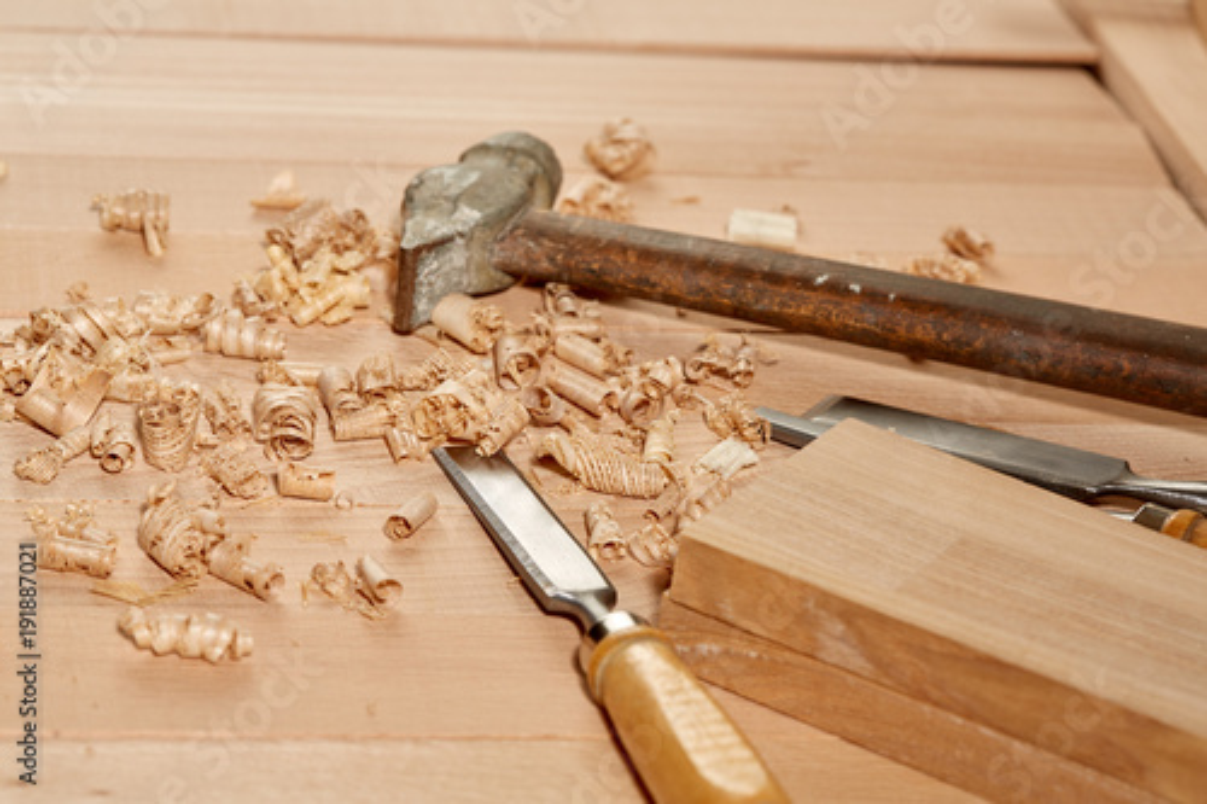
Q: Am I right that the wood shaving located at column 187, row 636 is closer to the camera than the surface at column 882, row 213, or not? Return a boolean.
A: true
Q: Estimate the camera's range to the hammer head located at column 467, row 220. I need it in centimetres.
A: 87.1 centimetres
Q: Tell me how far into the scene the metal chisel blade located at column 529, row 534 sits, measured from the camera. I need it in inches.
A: 29.1 inches
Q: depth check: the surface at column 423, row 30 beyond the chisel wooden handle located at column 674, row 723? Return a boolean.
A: true
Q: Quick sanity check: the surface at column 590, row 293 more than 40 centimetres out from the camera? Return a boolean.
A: true
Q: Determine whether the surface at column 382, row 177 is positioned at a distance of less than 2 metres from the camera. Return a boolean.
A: true
